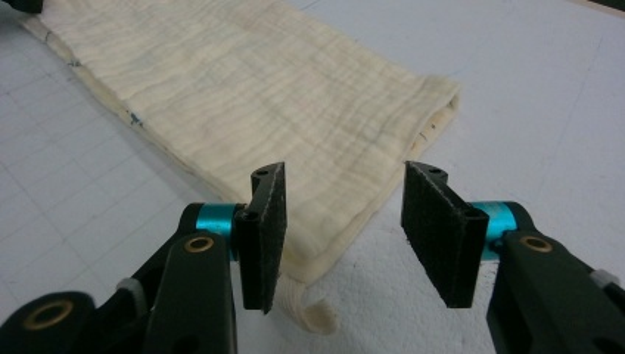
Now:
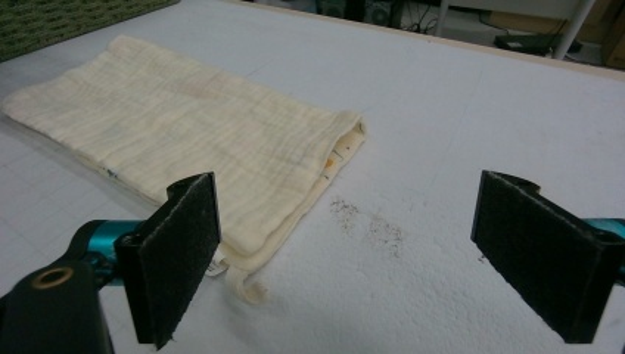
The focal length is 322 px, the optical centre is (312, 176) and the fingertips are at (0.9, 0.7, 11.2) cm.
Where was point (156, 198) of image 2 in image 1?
[189, 162]
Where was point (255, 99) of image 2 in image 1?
[319, 43]
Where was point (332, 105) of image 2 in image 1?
[409, 61]
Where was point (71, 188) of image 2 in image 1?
[86, 133]
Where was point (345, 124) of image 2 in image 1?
[439, 96]
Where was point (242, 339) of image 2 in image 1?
out of view
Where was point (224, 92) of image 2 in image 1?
[280, 27]
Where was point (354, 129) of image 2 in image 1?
[447, 103]
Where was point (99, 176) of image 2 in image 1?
[119, 120]
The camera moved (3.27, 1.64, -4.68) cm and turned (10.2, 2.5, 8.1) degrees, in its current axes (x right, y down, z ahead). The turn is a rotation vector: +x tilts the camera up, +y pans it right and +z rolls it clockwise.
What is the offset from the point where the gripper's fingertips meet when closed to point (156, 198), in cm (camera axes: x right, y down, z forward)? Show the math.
Match in image 1: (189, 162)
Lens distortion: small
Corrected for the turn = (189, 162) rotated by (-10.2, -2.5, -8.1) degrees = (174, 239)
Shift in y = 239 - 198 = 41 px
Pixels from centre = 239 - 176 = 63 px
Depth = (focal length * move down - pixels from centre * move ahead) / shift = (322 * 1.64 - 63 * (-4.68)) / 41 = (528.08 - (-294.84)) / 41 = 822.92 / 41 = 20.1 cm
Right of the camera = (x - centre x) * depth / focal length = (156 - 312) * 20.1 / 322 = -9.7 cm
Down from the camera = (y - centre y) * depth / focal length = (198 - 176) * 20.1 / 322 = 1.4 cm
From the fingertips = (right, down, depth) - fingertips = (-9.7, 1.4, 20.1) - (0.9, 0.7, 11.2) = (-10.6, 0.7, 8.9) cm
Is that point where the fingertips would close? no
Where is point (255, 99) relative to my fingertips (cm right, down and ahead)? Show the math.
Match in image 1: (319, 43)
Lens distortion: small
Corrected for the turn = (319, 43) rotated by (-10.2, -2.5, -8.1) degrees = (291, 107)
Shift in x = 291 - 255 = 36 px
Pixels from centre = 291 - 312 = -21 px
Depth = (focal length * move right - pixels from centre * move ahead) / shift = (322 * 3.27 - (-21) * (-4.68)) / 36 = (1052.94 - 98.28) / 36 = 954.66 / 36 = 26.5 cm
Right of the camera = (x - centre x) * depth / focal length = (255 - 312) * 26.5 / 322 = -4.7 cm
Down from the camera = (y - centre y) * depth / focal length = (99 - 176) * 26.5 / 322 = -6.3 cm
From the fingertips = (right, down, depth) - fingertips = (-4.7, -6.3, 26.5) - (0.9, 0.7, 11.2) = (-5.6, -7.0, 15.3) cm
Is that point where the fingertips would close? no
